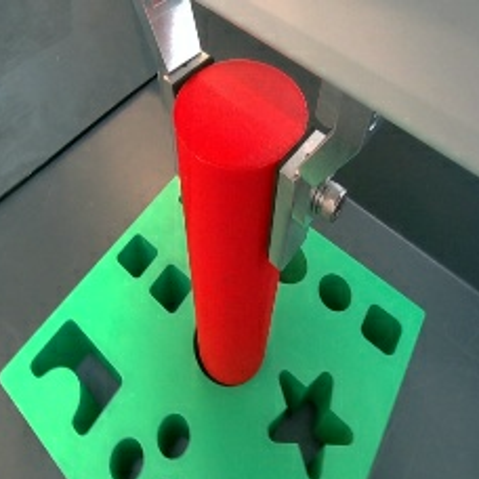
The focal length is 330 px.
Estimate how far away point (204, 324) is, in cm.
18.3
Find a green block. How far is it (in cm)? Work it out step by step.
Pixel: (91, 396)
Edge pixels: (45, 322), (378, 445)
Size in the image = √((378 − 45)² + (445 − 322)²) = 355 px
True size ≈ 24.5 cm
Depth = focal length × true size / size in the image = 330 × 24.5 / 355 = 22.8 cm
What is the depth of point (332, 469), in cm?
20.5
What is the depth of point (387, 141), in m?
0.31
